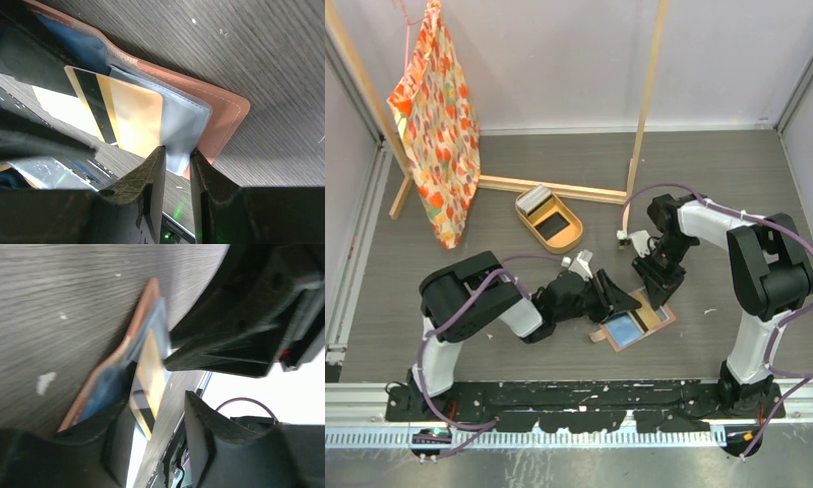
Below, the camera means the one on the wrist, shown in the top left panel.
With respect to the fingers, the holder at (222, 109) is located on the right.
